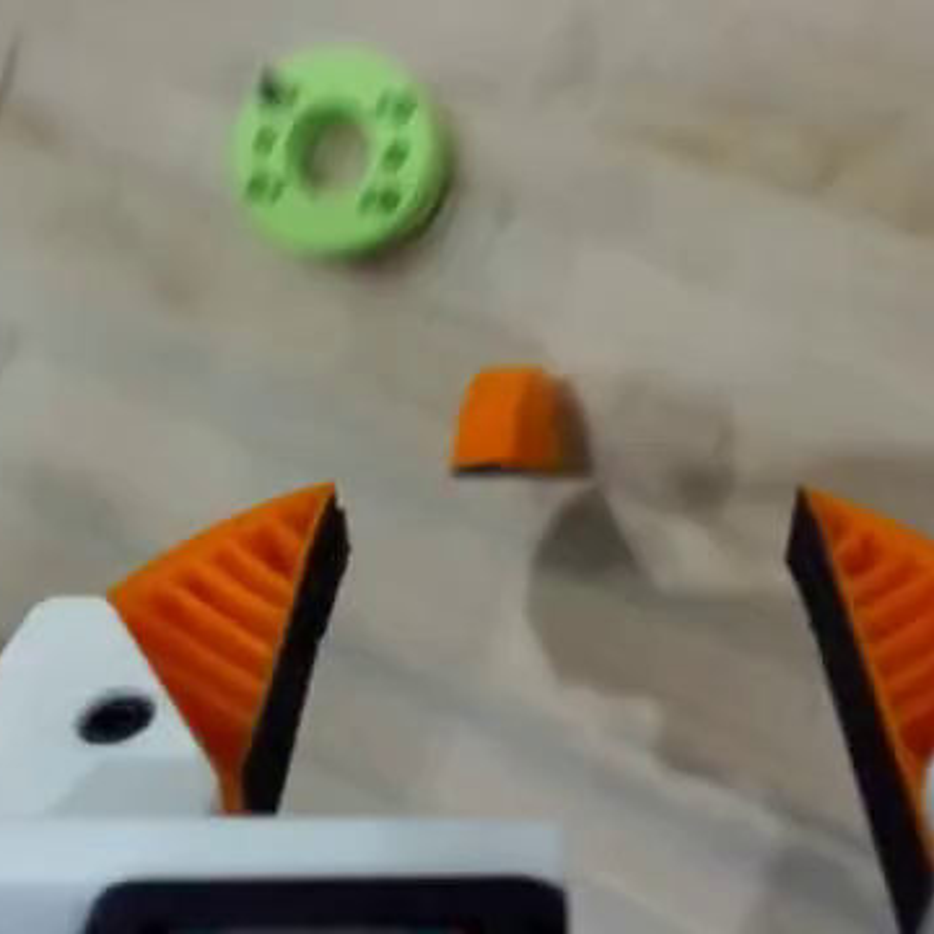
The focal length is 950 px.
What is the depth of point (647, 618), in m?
0.372
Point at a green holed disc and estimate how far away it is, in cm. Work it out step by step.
Position in the image: (330, 86)
Edges: (245, 198), (428, 106)
Size in the image = sqrt((428 - 245)**2 + (198 - 106)**2) = 205 px
Actual size ~ 8.6 cm
Depth = focal length * actual size / size in the image = 950 * 8.6 / 205 = 39.9 cm
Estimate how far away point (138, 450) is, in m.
0.417
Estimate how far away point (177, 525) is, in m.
0.412
